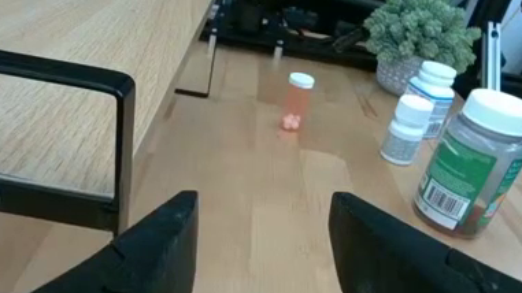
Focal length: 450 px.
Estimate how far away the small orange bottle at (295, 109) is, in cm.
50.3
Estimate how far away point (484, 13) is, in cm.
68.7
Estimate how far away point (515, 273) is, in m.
0.34
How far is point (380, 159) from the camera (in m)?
0.48
